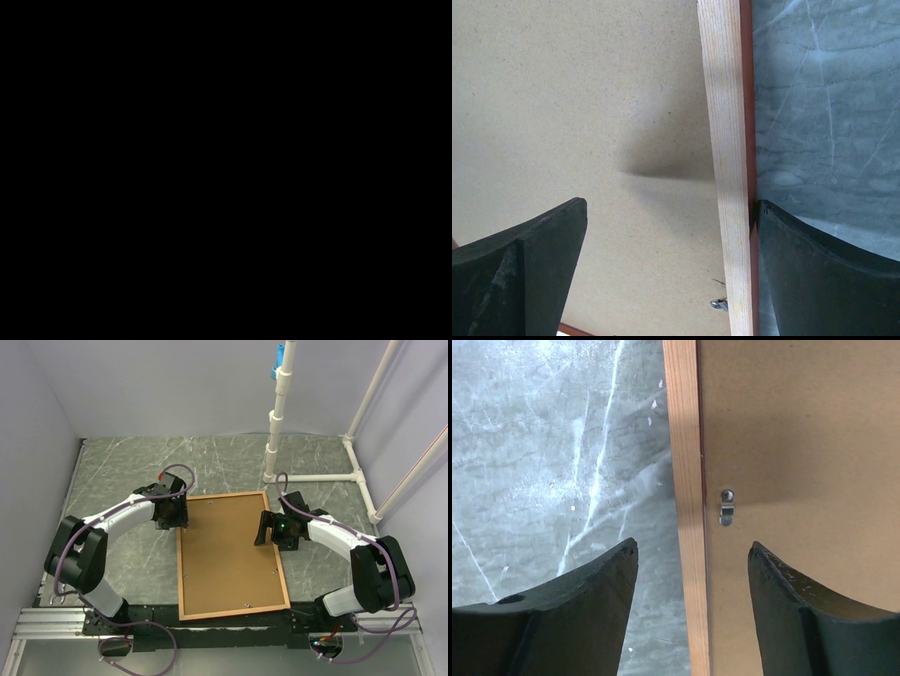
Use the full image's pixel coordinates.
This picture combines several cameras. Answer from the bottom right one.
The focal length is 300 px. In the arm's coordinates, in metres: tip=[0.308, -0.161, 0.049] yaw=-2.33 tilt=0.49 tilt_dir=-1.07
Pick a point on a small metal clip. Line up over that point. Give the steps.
Small metal clip: pixel (726, 508)
Going straight down, the gripper lands at: (688, 527)
Offset right in the picture ≈ 0.023 m
Offset up in the picture ≈ 0.006 m
Picture right, in the arm's axes = (cos(yaw), sin(yaw)) = (cos(-2.33), sin(-2.33)) = (-0.688, -0.725)
Picture up, in the arm's axes = (-sin(yaw), cos(yaw)) = (0.725, -0.688)
Move = offset right * picture right + offset up * picture up = 0.023 * (-0.688, -0.725) + 0.006 * (0.725, -0.688) = (-0.011, -0.021) m
New position = tip + move = (0.308, -0.161) + (-0.011, -0.021) = (0.297, -0.182) m
Distance to move = sqrt((-0.011)^2 + (-0.021)^2) = 0.024 m
Lined up before moving (within 0.02 m)? 0.024 >= 0.02, so no
